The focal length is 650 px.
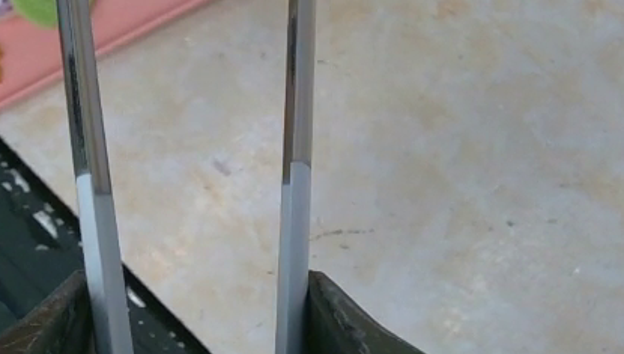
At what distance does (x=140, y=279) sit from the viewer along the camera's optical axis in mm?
351

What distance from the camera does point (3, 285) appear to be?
1.159 feet

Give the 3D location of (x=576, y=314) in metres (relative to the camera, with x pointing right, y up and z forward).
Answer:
(0.123, -0.065, 0.323)

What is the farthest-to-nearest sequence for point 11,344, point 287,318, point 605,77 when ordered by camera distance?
point 605,77, point 287,318, point 11,344

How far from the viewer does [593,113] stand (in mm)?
312

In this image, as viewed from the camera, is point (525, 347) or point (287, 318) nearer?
point (287, 318)

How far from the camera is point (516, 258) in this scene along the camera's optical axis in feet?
1.060

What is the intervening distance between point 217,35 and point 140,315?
156mm

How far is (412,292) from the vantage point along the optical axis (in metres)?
0.331

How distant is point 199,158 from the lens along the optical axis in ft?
1.101

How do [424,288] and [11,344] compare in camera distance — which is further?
[424,288]

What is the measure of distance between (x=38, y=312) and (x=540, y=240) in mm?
263

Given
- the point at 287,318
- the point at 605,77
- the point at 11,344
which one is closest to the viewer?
the point at 11,344

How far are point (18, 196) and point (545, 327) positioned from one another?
283 millimetres

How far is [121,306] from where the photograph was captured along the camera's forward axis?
12.2cm

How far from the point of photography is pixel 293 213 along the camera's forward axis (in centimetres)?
13.5

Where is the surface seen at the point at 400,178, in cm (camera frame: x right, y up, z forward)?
(4.2, -0.1, 32.5)

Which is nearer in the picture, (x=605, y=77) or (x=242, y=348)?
(x=605, y=77)

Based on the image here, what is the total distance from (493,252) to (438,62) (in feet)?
0.308

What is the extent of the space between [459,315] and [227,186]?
131mm

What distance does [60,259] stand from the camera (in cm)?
34.9

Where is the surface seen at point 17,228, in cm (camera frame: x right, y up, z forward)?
(-16.7, -2.9, 35.0)

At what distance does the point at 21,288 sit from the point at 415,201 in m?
0.223
